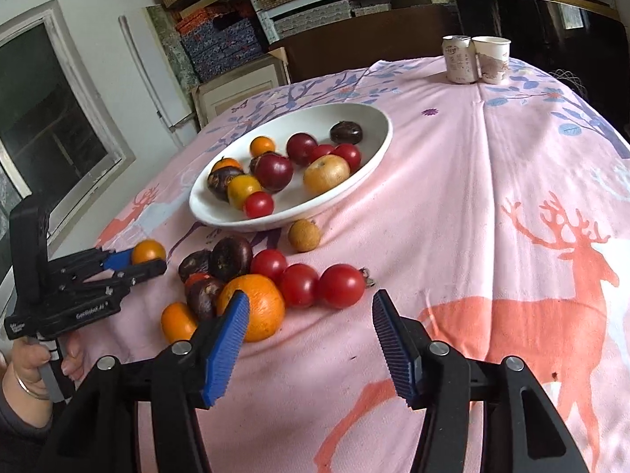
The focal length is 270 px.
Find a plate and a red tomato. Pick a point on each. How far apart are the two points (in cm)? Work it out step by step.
Plate: pixel (306, 124), depth ≈ 39.3 cm
Red tomato: pixel (296, 283), depth ≈ 17.8 cm
Gap across the image ≈ 19.3 cm
Depth gap = 39.3 - 17.8 = 21.5 cm
Distance = √(gap across the image² + depth gap²) = √(19.3² + 21.5²) = 28.9 cm
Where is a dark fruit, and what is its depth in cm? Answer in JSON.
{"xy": [230, 257], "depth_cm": 21.6}
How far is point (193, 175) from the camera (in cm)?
45.3
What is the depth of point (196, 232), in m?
0.31
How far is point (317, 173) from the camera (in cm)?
23.9
